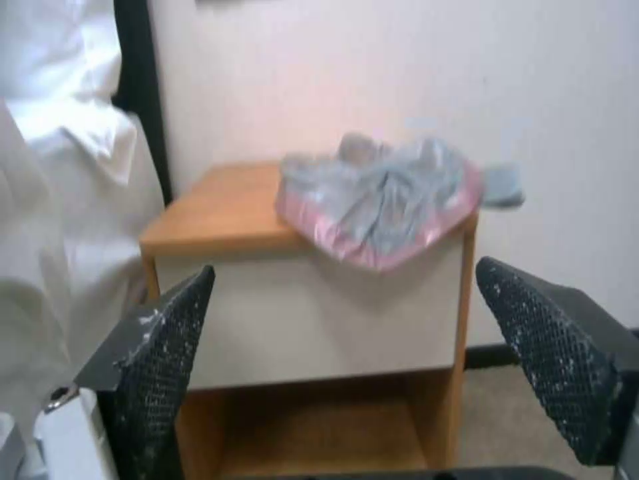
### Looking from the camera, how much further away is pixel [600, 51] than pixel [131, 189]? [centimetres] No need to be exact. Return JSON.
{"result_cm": 17}

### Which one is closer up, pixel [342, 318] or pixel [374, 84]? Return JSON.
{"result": "pixel [342, 318]"}

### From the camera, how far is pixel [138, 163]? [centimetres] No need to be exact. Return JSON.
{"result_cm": 53}

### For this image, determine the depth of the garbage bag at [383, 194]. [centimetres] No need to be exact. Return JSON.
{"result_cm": 36}

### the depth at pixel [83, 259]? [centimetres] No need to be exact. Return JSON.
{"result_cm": 37}

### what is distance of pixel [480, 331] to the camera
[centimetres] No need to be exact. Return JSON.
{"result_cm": 83}

